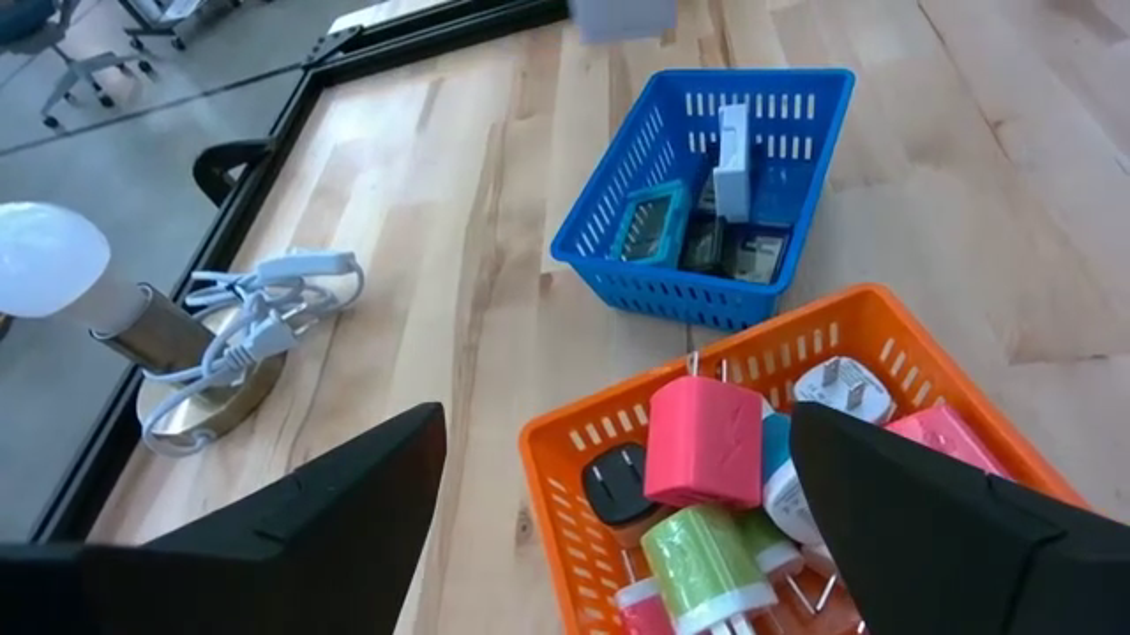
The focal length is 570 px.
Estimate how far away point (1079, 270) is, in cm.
25.2
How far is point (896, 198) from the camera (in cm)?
30.6
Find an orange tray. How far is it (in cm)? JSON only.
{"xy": [583, 443], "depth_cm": 23.2}
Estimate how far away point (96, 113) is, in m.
3.451
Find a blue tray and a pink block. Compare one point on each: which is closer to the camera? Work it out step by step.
Blue tray: at (618, 272), depth ≈ 27.2 cm
Pink block: at (701, 443), depth ≈ 18.4 cm
Comparison: 18.4 < 27.2
Answer: pink block
